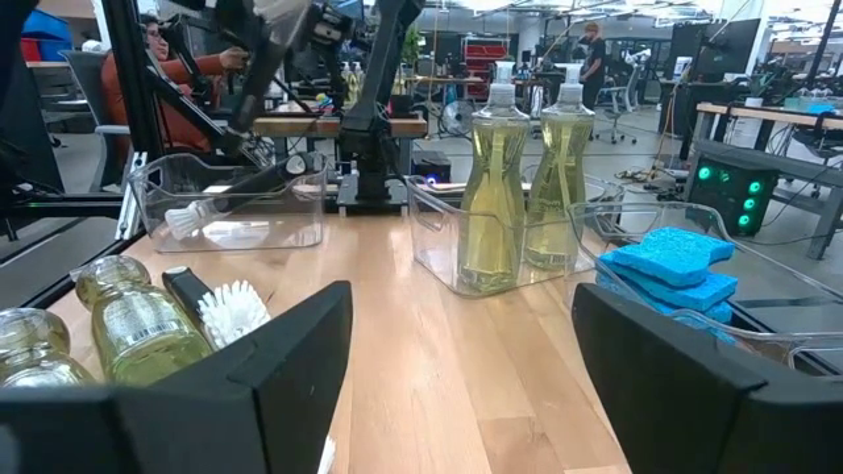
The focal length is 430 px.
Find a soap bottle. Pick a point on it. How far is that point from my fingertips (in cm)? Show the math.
Where the fingertips would meet: pixel (463, 311), depth ≈ 10.9 cm
Soap bottle: pixel (493, 199), depth ≈ 48.1 cm
Ahead = object depth − fingertip depth = 48.1 − 10.9 = 37.2 cm
Right of the fingertips ≈ 6.9 cm
Down from the fingertips ≈ -6.2 cm
Distance = √(ahead² + right² + down²) = √(37.2² + 6.9² + (-6.2)²) = 38.3 cm
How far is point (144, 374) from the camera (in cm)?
28.0
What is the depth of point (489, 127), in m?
0.46
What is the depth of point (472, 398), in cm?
35.3
